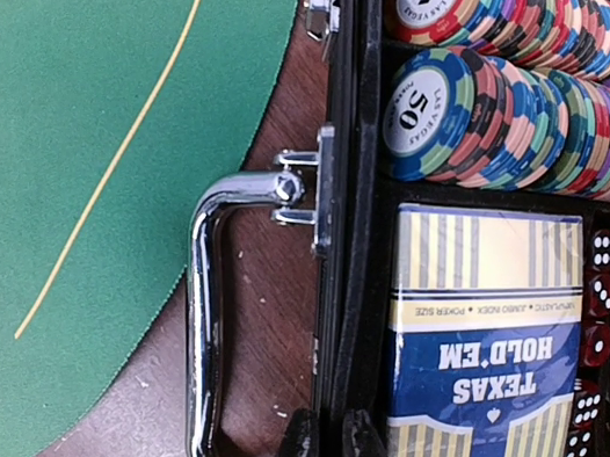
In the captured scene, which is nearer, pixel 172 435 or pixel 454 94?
pixel 454 94

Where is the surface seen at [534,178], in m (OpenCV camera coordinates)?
(0.063, -0.014, 0.095)

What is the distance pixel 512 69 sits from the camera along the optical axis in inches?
3.53

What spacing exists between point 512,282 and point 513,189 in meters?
0.026

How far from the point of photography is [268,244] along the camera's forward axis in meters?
0.125

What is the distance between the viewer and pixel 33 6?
119mm

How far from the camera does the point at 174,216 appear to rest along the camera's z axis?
121 millimetres

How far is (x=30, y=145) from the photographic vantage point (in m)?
0.118

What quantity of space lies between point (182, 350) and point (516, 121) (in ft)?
0.395

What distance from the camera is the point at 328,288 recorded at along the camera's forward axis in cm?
9.3

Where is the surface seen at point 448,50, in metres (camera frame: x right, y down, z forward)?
(0.038, -0.047, 0.093)

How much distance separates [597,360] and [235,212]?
0.428 ft

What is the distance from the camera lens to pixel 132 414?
0.389 feet

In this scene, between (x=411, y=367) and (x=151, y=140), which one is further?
(x=151, y=140)

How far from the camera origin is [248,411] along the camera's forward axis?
12.2cm

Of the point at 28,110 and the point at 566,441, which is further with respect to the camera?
the point at 28,110

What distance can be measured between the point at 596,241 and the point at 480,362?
60 mm

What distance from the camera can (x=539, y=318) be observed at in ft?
0.324

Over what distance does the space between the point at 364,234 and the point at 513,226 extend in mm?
47

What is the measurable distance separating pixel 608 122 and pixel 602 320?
6.6cm

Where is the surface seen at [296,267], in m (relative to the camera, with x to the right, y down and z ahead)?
(-0.003, 0.012, 0.125)
